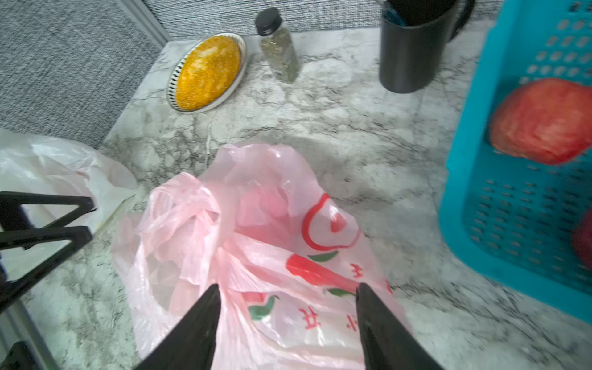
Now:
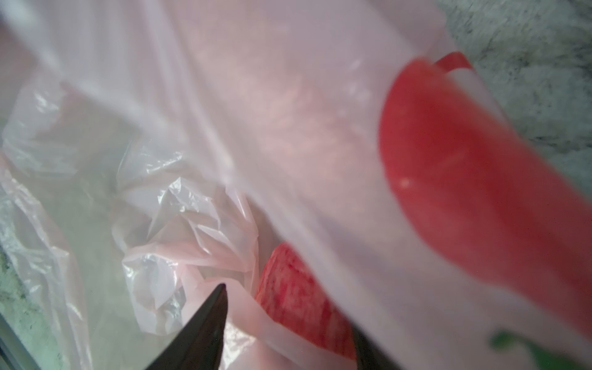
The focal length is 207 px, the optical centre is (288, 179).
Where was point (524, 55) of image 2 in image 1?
[362, 160]
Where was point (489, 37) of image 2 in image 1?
[346, 154]
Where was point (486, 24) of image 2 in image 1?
[344, 148]
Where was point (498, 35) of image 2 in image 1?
[350, 153]
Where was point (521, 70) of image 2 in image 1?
[363, 167]
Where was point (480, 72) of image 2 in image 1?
[345, 171]
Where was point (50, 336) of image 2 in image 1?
out of view
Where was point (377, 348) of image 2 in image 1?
on the gripper
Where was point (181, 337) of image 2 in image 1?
on the gripper
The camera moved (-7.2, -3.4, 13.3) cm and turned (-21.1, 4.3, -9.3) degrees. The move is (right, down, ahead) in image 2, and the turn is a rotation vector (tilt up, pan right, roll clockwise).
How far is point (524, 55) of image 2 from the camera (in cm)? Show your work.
In image 1: (362, 160)
Lens distortion: small, but non-square pixels can throw off triangulation
Depth by eye ≈ 14.9 cm
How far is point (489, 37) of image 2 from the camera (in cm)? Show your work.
In image 1: (346, 154)
Lens distortion: small, but non-square pixels can throw off triangulation
Depth by eye ≈ 15.5 cm
